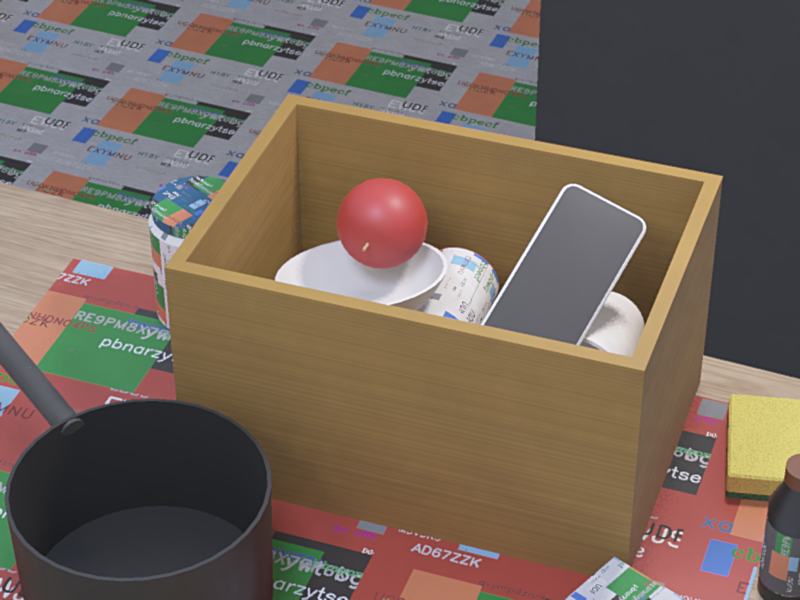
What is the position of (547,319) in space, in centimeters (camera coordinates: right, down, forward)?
(11.6, 1.5, 168.1)

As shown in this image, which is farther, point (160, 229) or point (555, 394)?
point (160, 229)

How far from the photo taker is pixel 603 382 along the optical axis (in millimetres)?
1567

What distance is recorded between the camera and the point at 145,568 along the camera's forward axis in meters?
1.694

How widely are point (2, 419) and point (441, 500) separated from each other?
0.406m

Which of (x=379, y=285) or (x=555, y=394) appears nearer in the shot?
(x=555, y=394)

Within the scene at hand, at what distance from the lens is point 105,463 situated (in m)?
1.711

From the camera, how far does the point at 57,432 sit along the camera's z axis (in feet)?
5.458

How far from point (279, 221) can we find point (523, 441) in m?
0.343

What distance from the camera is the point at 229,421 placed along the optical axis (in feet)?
5.464

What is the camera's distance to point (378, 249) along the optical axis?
5.750 feet

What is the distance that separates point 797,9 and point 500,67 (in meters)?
1.322

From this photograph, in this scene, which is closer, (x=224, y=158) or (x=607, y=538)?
(x=607, y=538)

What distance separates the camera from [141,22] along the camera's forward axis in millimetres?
4185

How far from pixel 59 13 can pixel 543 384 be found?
9.217 feet

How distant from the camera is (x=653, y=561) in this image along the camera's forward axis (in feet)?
5.589

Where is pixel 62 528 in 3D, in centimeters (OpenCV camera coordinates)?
(-27.1, 18.3, 171.5)
